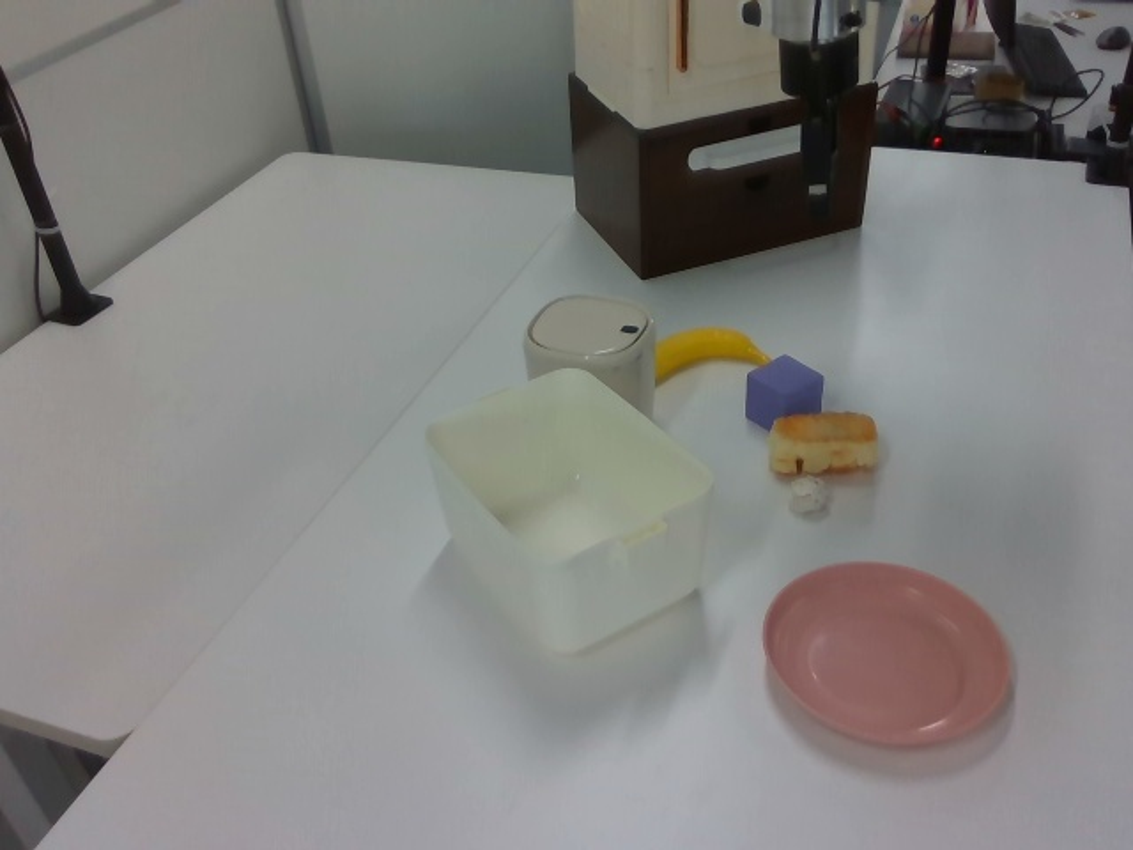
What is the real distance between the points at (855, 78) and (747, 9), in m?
0.13
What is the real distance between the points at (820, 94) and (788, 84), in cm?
3.4
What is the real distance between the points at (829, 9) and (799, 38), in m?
0.04
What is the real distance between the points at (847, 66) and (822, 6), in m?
0.07
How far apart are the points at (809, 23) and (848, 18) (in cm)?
3.5
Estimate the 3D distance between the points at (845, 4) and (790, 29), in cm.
5.3
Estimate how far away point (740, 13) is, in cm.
107.7
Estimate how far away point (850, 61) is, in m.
1.03
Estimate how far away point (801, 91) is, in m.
1.04
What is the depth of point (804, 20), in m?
0.99
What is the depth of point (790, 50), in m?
1.03
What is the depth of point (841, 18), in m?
0.99
